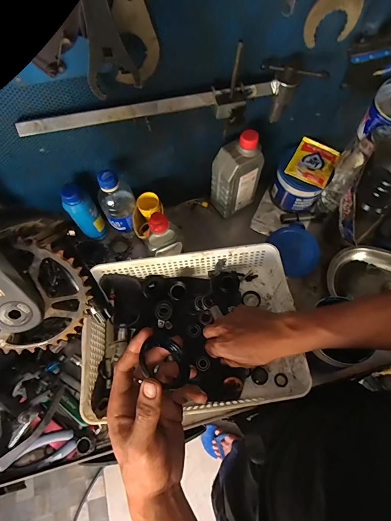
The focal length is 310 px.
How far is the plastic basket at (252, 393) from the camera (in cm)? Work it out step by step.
Endpoints: (80, 379), (312, 379)
True size ~ 39.3 cm
Apparent size = 312 - 80 = 232 px
Depth = focal length * true size / apparent size = 310 * 39.3 / 232 = 52.5 cm
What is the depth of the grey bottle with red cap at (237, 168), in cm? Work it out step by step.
Endpoints: (250, 128), (224, 218)
True size ~ 17.4 cm
Apparent size = sqrt((250 - 224)**2 + (218 - 128)**2) = 94 px
Depth = focal length * true size / apparent size = 310 * 17.4 / 94 = 57.4 cm
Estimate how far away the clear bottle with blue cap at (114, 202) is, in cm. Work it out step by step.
Endpoints: (115, 173), (118, 232)
True size ~ 10.7 cm
Apparent size = sqrt((118 - 115)**2 + (232 - 173)**2) = 59 px
Depth = focal length * true size / apparent size = 310 * 10.7 / 59 = 56.2 cm
